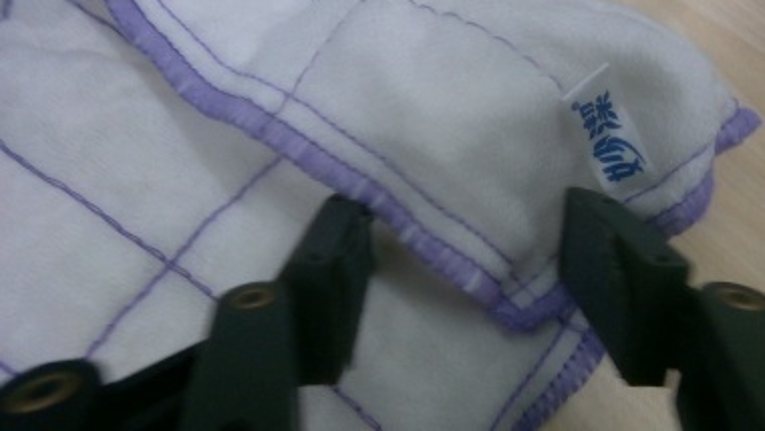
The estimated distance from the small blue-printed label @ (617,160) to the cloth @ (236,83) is 9 cm.
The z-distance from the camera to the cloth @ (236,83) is 10 cm.
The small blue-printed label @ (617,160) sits 9 cm from the camera.
